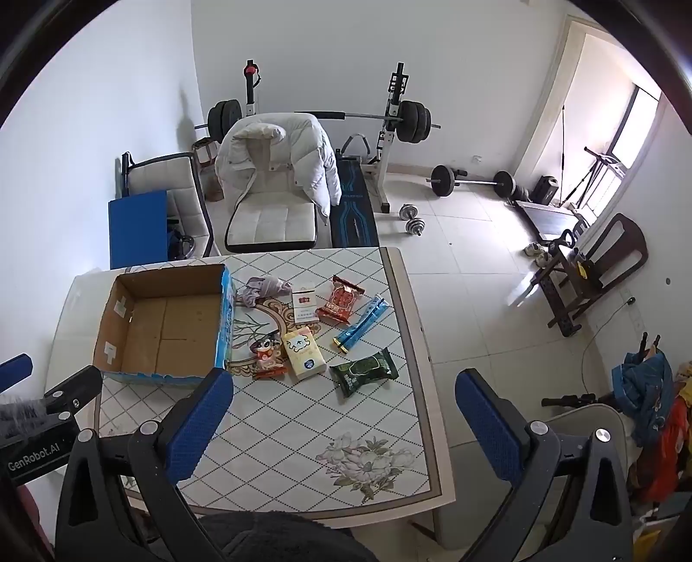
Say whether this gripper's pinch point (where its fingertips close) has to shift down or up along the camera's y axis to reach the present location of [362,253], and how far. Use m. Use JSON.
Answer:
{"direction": "up", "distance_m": 0.146}

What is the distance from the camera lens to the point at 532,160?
2018mm

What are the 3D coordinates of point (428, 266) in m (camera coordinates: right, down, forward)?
(0.559, -0.176, 1.691)

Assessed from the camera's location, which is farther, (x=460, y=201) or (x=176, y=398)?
(x=460, y=201)

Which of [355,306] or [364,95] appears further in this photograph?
[364,95]

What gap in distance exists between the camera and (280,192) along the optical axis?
1331mm

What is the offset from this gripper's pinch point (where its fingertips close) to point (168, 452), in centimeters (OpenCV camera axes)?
(-6.0, 1.8, -6.6)

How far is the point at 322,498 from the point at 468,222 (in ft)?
7.143

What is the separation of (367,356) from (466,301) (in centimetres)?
122.2

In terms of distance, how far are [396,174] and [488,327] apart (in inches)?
63.33

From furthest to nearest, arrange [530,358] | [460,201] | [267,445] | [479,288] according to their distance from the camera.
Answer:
[460,201]
[479,288]
[530,358]
[267,445]

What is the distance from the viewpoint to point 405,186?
219.1cm

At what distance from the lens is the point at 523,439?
0.064 m

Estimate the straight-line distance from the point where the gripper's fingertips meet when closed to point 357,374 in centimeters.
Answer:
40.5

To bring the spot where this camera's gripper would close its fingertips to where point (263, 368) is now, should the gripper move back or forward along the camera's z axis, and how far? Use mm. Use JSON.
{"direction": "forward", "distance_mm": 375}

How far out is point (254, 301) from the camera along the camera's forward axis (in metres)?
0.602

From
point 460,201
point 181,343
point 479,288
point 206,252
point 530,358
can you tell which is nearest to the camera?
point 181,343

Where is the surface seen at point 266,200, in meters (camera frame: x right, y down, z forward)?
(-0.404, -0.485, 1.297)

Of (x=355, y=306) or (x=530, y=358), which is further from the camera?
(x=530, y=358)

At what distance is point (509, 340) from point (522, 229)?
129.7 cm

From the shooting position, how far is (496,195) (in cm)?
235.4

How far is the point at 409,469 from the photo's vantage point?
443 millimetres

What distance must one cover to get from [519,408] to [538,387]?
8.93 inches

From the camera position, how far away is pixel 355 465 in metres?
0.444

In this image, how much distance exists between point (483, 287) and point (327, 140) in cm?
134.5

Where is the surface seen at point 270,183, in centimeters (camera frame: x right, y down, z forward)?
(-38.5, -58.1, 129.0)

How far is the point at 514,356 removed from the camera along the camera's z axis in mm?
1367
